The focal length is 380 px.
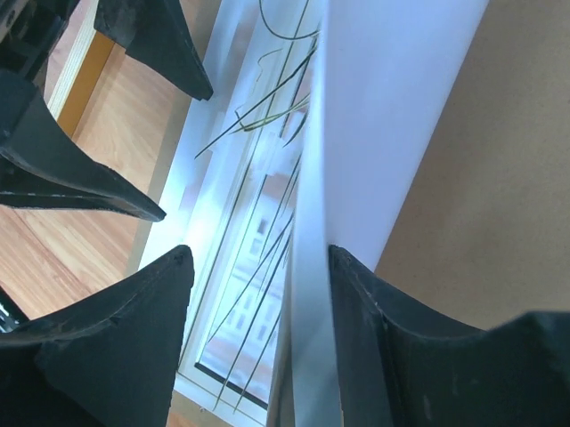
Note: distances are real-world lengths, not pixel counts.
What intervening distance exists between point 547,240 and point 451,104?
0.289ft

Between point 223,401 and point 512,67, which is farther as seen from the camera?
point 223,401

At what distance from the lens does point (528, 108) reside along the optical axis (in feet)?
0.66

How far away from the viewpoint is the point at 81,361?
0.07m

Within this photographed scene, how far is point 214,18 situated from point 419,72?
13.9 cm

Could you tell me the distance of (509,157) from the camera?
207mm

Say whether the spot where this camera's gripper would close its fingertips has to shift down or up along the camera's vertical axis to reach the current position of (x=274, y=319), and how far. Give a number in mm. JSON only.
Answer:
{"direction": "down", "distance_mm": 54}

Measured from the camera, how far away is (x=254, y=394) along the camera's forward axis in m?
0.26

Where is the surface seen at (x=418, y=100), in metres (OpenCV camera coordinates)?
(0.070, -0.059, 0.203)

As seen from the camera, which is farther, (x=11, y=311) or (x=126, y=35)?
(x=11, y=311)

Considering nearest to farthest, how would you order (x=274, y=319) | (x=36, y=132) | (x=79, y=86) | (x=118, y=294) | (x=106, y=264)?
(x=118, y=294) < (x=36, y=132) < (x=274, y=319) < (x=79, y=86) < (x=106, y=264)

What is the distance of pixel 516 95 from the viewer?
20.4cm

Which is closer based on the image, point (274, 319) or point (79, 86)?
point (274, 319)

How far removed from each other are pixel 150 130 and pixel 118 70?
52 millimetres

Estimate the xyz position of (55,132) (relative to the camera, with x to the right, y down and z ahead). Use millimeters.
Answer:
(-81, -28, 131)

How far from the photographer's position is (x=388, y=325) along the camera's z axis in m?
0.07

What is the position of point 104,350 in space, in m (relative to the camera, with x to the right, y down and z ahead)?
(-0.036, 0.027, 0.074)

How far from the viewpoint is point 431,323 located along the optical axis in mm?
76

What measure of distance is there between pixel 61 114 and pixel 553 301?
338mm

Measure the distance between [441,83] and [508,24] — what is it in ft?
0.14

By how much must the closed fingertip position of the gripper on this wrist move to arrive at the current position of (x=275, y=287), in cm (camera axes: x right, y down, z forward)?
(0.5, 3.2, 10.3)

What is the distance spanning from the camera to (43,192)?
0.561 ft

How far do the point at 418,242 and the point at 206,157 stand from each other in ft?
0.48

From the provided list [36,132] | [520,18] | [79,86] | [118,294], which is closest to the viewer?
[118,294]

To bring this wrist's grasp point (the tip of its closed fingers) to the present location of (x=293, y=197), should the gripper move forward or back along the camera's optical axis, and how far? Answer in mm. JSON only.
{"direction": "forward", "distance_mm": 95}

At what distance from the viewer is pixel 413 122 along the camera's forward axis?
20.5 centimetres

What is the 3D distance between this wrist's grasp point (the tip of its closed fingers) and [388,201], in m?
0.09
